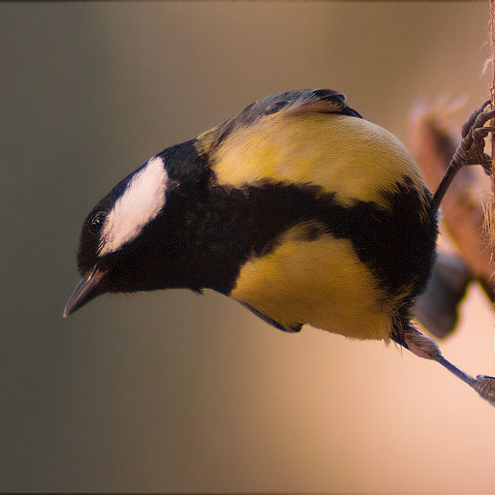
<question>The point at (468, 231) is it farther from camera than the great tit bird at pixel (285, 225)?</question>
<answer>yes</answer>
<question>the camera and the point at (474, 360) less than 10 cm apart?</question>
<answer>no</answer>
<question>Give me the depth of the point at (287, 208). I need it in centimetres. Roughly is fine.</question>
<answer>20</answer>
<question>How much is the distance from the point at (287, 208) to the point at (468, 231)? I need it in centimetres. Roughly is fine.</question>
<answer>9</answer>
